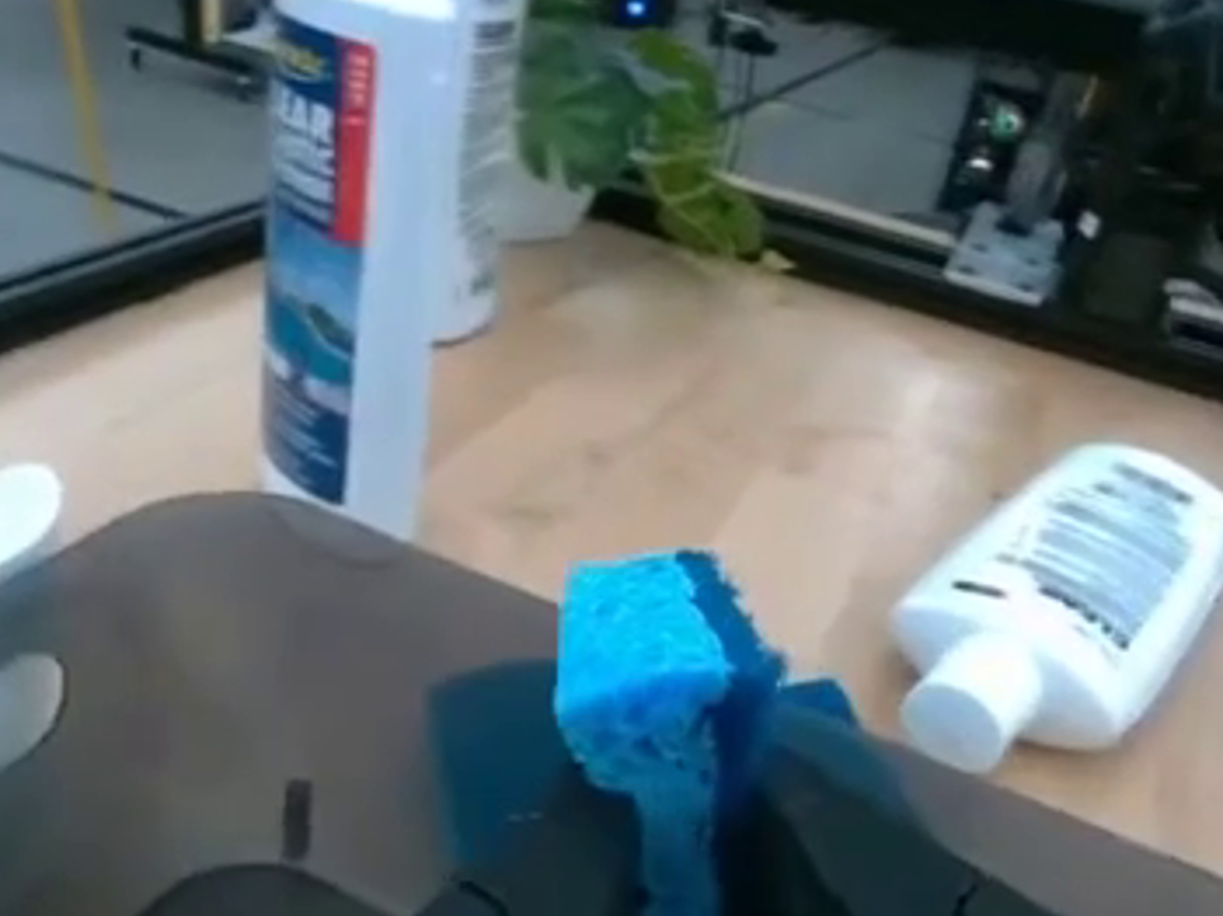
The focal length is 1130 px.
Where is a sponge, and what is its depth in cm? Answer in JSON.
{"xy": [670, 670], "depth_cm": 9.2}
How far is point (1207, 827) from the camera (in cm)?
28.7
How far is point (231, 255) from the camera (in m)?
0.50
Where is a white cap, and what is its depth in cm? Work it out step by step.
Position in the image: (970, 705)
Edge pixels: (935, 663), (1015, 735)
Size in pixels = sqrt((1015 - 935)^2 + (735 - 663)^2) = 108 px
Physical size: about 2.6 cm
Distance = focal length * physical size / size in pixels = 1130 * 2.6 / 108 = 27.2 cm
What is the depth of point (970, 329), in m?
0.58
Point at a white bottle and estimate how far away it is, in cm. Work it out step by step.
Position in the image: (1050, 618)
Edge pixels: (980, 530), (1153, 703)
Size in pixels = sqrt((1153 - 980)^2 + (703 - 530)^2) = 245 px
Physical size: about 6.9 cm
Distance = focal length * physical size / size in pixels = 1130 * 6.9 / 245 = 31.8 cm
